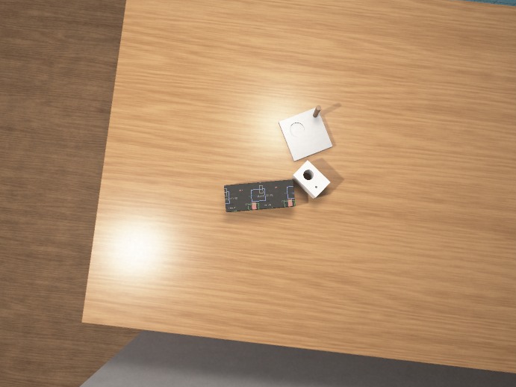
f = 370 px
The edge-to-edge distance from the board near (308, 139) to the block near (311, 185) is 1.3 cm.
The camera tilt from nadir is 4 deg.
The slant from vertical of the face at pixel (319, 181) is 90 deg.
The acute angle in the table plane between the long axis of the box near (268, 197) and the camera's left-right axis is 5 deg.
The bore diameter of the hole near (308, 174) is 2.3 cm.
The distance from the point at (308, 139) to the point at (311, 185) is 11.9 cm.
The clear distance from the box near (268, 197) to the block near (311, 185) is 0.6 cm.
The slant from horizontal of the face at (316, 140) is 0 deg.
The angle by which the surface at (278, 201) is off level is 0 deg.
